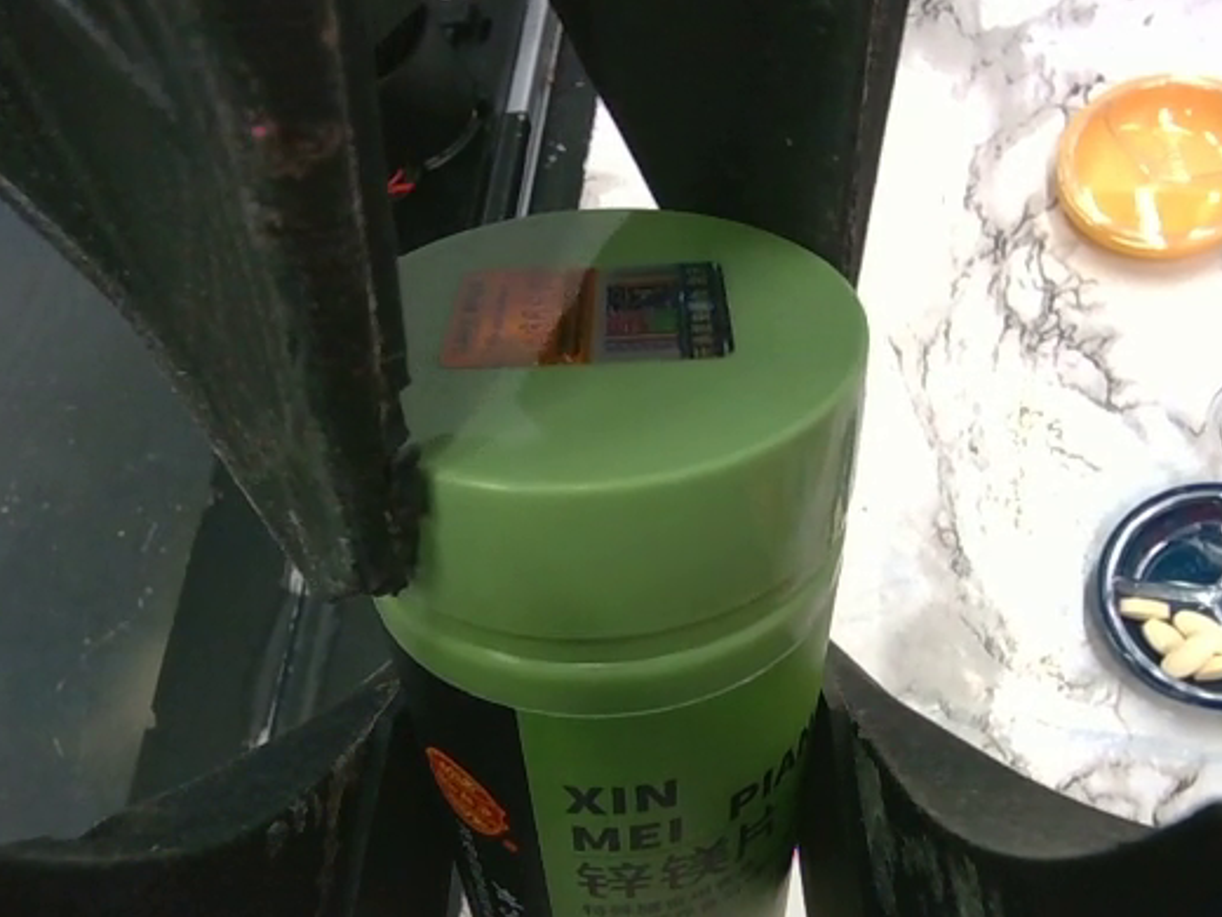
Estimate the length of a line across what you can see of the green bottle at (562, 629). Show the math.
Actual size ~ 4.3 cm
Endpoints: (383, 619), (826, 646)
Apparent size = sqrt((826 - 383)**2 + (646 - 619)**2) = 444 px
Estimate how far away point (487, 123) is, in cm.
44.4
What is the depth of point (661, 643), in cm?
7.6
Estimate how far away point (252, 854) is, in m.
0.068
